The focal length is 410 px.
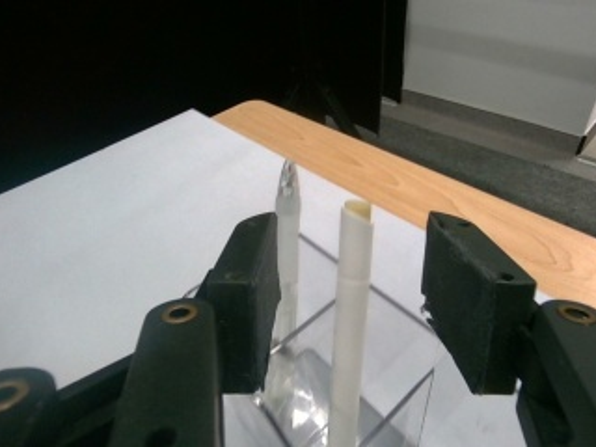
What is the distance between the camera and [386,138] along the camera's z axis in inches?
63.48

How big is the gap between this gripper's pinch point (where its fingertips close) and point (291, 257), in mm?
70

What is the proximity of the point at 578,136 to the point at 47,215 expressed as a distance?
1553 millimetres

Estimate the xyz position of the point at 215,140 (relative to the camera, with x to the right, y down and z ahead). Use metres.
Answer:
(-0.093, -0.094, 0.461)

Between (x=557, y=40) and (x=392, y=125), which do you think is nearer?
(x=557, y=40)

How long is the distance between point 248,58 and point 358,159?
828 millimetres

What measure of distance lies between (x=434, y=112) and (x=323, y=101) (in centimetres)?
57.7

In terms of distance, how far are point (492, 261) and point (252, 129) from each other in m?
0.47

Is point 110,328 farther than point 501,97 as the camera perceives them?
No

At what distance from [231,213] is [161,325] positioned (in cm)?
29.8

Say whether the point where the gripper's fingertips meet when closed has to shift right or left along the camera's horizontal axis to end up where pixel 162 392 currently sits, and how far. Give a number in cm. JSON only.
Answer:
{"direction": "left", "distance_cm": 3.1}

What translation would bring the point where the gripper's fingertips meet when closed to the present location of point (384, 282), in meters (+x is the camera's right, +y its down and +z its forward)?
(0.047, 0.033, 0.170)

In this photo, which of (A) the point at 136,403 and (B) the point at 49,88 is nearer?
(A) the point at 136,403

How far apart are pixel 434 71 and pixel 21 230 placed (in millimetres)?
1606

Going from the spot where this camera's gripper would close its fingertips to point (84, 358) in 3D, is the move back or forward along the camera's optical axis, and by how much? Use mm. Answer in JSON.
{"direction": "forward", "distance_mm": 156}

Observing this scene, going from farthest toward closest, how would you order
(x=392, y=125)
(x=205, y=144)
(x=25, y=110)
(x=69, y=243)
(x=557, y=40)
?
(x=392, y=125) > (x=557, y=40) > (x=25, y=110) > (x=205, y=144) > (x=69, y=243)

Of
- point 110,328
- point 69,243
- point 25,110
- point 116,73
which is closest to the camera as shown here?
point 110,328

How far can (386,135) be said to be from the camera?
162.8 centimetres

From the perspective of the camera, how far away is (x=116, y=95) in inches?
34.25

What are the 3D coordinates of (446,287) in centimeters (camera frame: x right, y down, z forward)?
(3.3, 1.4, 9.0)

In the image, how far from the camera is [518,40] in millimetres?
1320

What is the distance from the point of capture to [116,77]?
0.85m

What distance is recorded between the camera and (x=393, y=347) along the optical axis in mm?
235

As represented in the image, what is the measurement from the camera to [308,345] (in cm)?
16.2

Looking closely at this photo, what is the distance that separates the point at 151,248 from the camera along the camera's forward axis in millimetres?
339

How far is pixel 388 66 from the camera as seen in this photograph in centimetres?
173.3

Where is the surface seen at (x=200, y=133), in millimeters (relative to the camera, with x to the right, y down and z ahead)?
(-114, -106, 479)
